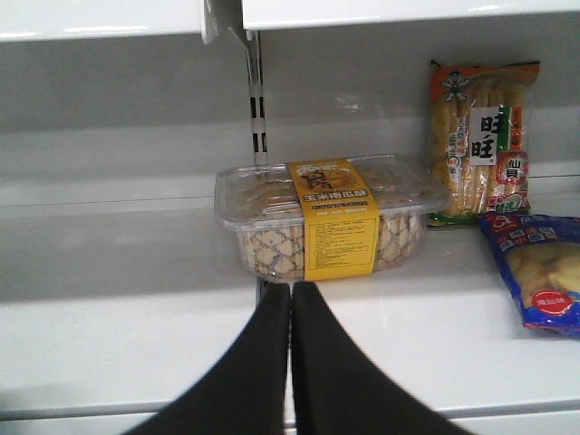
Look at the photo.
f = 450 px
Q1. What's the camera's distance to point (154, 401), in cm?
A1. ~35.3 cm

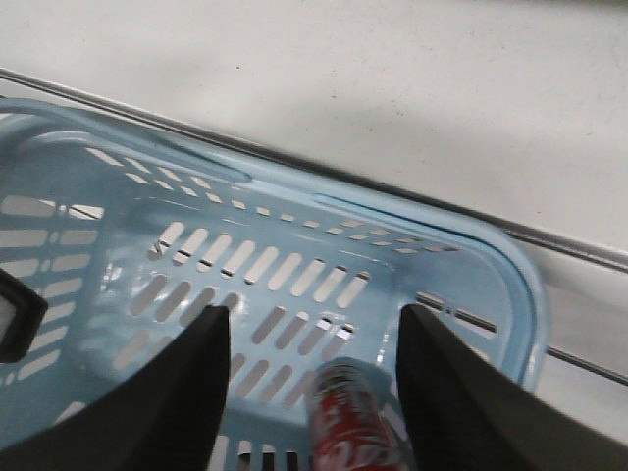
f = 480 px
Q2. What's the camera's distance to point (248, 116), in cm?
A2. ~34.0 cm

